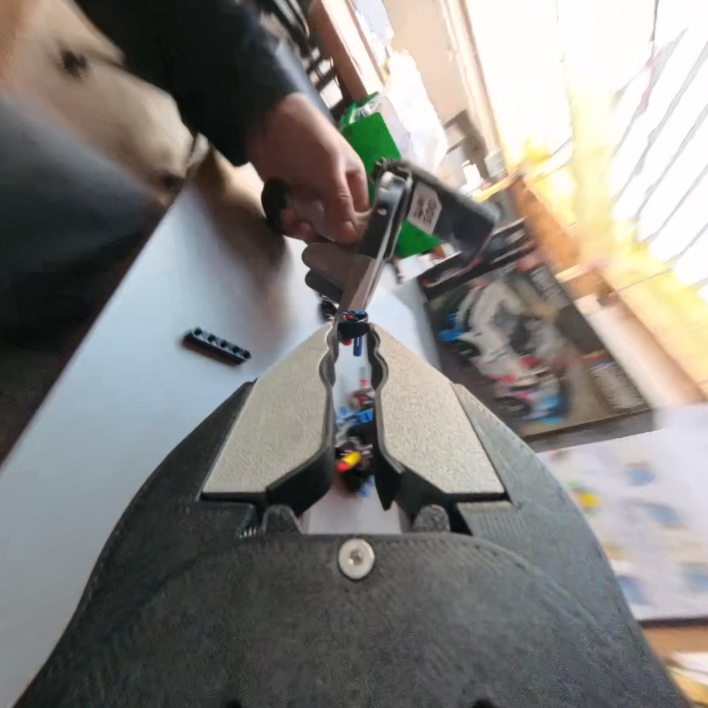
Query: Depth to pixel column 106, row 603, please. Answer in inches.
Result: 1.9 inches.
Query: How much distance separates the camera from pixel column 348, row 105 in inches?
Result: 25.1 inches, roughly.
Query: Pixel column 504, row 448 vs pixel column 443, row 186, which is nearer the lens?
Result: Pixel column 504, row 448.
Query: What's the depth to pixel column 369, row 309 in inches?
Result: About 15.9 inches.
Query: What distance separates pixel column 106, row 603 from pixel column 109, row 219 in inches?
Result: Approximately 14.4 inches.
Query: If I drew a straight line from pixel column 443, row 186 to pixel column 369, row 309, how long would it be in inches?
Result: Around 7.1 inches, point to point.
